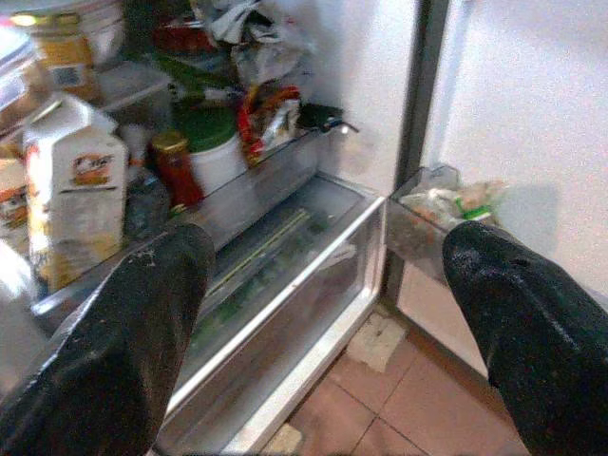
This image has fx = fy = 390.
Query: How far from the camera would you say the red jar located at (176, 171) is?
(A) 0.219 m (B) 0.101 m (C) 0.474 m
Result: (C) 0.474 m
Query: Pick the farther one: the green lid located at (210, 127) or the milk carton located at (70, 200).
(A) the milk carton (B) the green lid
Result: (B) the green lid
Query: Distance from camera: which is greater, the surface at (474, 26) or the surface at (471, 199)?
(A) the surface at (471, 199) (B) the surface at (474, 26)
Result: (A) the surface at (471, 199)
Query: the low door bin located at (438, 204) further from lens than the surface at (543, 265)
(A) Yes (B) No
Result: (A) Yes
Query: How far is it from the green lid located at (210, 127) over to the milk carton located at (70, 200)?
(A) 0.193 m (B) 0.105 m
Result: (A) 0.193 m
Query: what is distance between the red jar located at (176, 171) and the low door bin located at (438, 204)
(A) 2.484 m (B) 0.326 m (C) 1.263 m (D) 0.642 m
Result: (B) 0.326 m
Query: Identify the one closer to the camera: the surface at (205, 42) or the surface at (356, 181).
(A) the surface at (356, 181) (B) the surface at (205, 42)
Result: (B) the surface at (205, 42)
